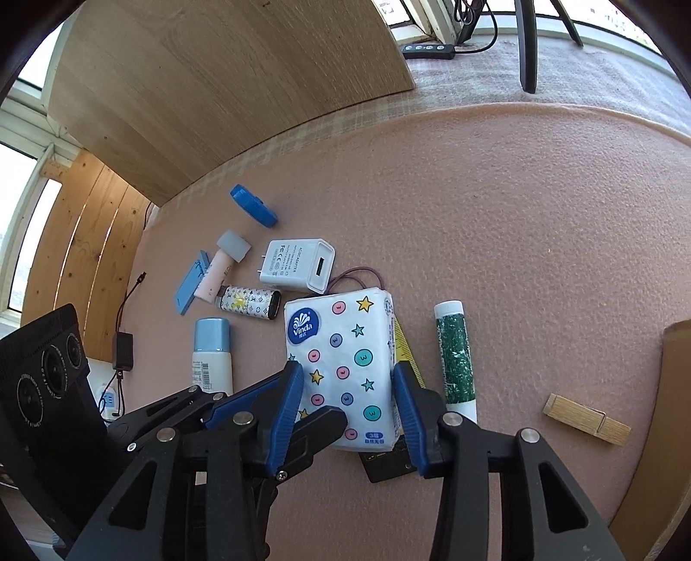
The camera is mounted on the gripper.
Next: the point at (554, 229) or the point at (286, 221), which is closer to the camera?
The point at (554, 229).

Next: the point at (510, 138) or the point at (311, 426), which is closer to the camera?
The point at (311, 426).

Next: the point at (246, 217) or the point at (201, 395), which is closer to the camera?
The point at (201, 395).

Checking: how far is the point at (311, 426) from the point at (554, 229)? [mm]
167 millimetres.

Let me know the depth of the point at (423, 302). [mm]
151 millimetres.

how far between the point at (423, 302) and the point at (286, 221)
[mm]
141 millimetres.

